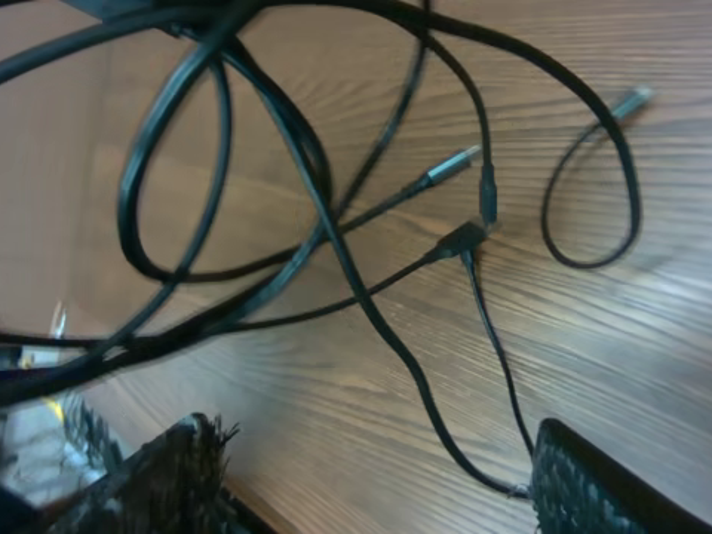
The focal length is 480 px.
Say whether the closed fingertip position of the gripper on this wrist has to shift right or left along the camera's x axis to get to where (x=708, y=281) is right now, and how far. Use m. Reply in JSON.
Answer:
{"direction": "right", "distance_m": 0.220}

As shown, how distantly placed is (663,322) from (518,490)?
6.53 inches

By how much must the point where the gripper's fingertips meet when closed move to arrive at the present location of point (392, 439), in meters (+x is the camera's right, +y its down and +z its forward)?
(0.029, 0.124, 0.344)

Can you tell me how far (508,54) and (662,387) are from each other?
11.01 inches

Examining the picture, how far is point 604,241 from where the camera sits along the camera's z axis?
33.3 cm

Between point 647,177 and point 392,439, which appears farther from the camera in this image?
point 392,439

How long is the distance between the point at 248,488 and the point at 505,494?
317 millimetres

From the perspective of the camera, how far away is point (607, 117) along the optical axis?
1.103 ft

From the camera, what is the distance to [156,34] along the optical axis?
30.12 inches

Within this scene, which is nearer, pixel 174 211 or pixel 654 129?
pixel 654 129

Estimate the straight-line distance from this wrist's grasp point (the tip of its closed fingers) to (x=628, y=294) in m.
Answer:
0.29

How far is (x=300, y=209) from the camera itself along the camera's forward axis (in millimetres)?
533

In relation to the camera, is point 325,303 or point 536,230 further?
point 325,303

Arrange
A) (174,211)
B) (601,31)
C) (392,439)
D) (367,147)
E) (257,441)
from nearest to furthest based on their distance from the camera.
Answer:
(601,31) < (392,439) < (367,147) < (257,441) < (174,211)

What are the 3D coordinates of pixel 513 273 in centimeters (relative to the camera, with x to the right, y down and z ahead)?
(12.5, 0.5, 37.5)

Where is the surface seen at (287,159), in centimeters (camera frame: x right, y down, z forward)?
(-7.7, -12.2, 55.2)

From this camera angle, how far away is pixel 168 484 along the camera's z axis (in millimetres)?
72

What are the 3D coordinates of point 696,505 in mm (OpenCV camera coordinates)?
(215, 150, 290)

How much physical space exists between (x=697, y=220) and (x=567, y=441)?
0.964 feet

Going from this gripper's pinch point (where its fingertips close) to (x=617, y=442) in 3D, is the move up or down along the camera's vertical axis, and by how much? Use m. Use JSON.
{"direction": "down", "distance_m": 0.087}

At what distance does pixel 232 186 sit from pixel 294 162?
11.3cm

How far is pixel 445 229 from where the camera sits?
0.42 metres

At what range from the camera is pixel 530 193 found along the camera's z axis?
1.215 ft

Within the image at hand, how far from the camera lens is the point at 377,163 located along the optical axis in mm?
469

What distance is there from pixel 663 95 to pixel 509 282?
0.553 feet

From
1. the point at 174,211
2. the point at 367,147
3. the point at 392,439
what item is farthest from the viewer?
the point at 174,211

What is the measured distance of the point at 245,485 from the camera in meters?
0.56
